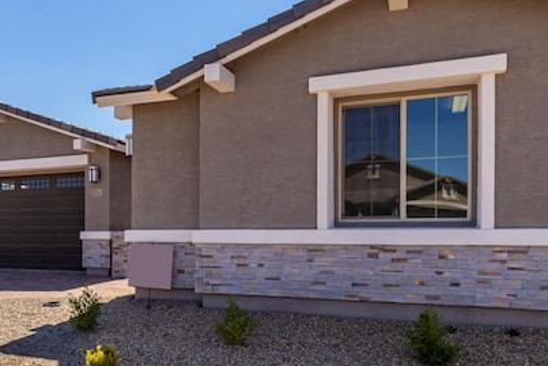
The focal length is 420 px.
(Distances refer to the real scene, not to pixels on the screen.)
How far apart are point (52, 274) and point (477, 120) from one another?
472 inches

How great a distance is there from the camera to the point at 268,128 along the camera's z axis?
6761 mm

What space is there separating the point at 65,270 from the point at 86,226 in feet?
6.00

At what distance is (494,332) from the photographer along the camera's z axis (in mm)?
5309

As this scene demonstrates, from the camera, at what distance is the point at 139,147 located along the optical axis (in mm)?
8406

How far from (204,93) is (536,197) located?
17.4 feet

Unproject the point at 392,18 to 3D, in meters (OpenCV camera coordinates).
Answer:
(1.76, -2.44, 5.98)

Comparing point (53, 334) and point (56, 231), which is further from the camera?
point (56, 231)

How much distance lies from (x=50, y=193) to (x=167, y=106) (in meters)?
7.00

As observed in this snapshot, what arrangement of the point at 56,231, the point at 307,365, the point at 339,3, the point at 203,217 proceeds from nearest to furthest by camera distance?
the point at 307,365 → the point at 339,3 → the point at 203,217 → the point at 56,231

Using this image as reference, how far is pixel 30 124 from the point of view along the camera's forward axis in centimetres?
1299

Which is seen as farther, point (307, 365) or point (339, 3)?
point (339, 3)

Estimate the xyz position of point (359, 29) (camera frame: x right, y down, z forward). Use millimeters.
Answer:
(1315, -2349, 6209)

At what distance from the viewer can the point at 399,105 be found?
630 centimetres

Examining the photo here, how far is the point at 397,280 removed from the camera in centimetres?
592

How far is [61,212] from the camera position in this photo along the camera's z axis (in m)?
13.1

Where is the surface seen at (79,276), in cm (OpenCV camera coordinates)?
(-520, 250, 1222)

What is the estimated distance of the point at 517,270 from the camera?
529 centimetres

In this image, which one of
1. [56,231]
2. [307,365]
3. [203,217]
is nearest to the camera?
[307,365]

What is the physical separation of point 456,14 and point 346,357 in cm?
477

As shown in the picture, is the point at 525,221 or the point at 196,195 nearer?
the point at 525,221

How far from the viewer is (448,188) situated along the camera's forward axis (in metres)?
6.04

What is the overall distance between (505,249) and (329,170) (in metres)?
2.64
